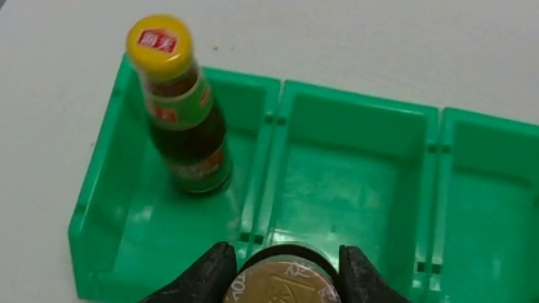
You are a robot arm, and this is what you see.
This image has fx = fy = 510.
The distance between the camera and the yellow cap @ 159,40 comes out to 25.1 centimetres.
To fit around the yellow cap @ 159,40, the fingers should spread 3.2 centimetres.
